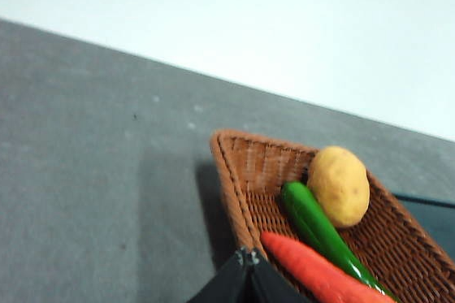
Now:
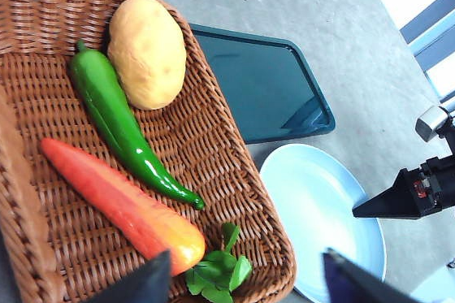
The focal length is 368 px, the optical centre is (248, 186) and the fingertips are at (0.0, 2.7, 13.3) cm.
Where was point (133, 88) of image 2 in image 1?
[328, 206]
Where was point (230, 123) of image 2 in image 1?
[421, 230]
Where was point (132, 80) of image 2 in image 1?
[327, 199]
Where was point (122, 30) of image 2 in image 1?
[319, 166]
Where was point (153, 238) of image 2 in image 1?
out of view
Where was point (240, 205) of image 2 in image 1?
out of view
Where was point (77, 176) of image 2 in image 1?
[290, 254]
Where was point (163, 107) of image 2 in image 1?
[351, 227]
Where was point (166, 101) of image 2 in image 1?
[355, 218]
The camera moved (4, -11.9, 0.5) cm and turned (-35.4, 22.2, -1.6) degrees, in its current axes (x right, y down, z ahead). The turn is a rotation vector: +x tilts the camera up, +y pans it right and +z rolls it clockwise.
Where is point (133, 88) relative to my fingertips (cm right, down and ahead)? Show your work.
Match in image 1: (328, 206)
Lens distortion: small
Corrected for the turn = (328, 206) rotated by (35.4, -22.2, 1.6) degrees = (183, -48)
Shift in y = -48 − 88 = -136 px
Pixels from centre = -48 − 186 = -234 px
Depth = (focal length × move down − pixels from centre × move ahead) / shift = (368 × (-11.9) − (-234) × 0.5) / (-136) = (-4379.2 − (-117)) / (-136) = -4262.2 / (-136) = 31.3 cm
Right of the camera = (x − centre x) × depth / focal length = (133 − 248) × 31.3 / 368 = -9.8 cm
Down from the camera = (y − centre y) × depth / focal length = (88 − 186) × 31.3 / 368 = -8.3 cm
Offset = (right, down, depth) − fingertips = (-9.8, -8.3, 31.3) − (0.0, 2.7, 13.3) = (-9.8, -11.0, 18.0) cm
Would closing now pinch that exact spot? no
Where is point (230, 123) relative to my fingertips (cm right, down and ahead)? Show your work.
Match in image 1: (421, 230)
Lens distortion: small
Corrected for the turn = (421, 230) rotated by (35.4, -22.2, 1.6) degrees = (276, -6)
Shift in y = -6 − 123 = -129 px
Pixels from centre = -6 − 186 = -192 px
Depth = (focal length × move down − pixels from centre × move ahead) / shift = (368 × (-11.9) − (-192) × 0.5) / (-129) = (-4379.2 − (-96)) / (-129) = -4283.2 / (-129) = 33.2 cm
Right of the camera = (x − centre x) × depth / focal length = (230 − 248) × 33.2 / 368 = -1.6 cm
Down from the camera = (y − centre y) × depth / focal length = (123 − 186) × 33.2 / 368 = -5.7 cm
Offset = (right, down, depth) − fingertips = (-1.6, -5.7, 33.2) − (0.0, 2.7, 13.3) = (-1.6, -8.4, 19.9) cm
Would closing now pinch that exact spot? no
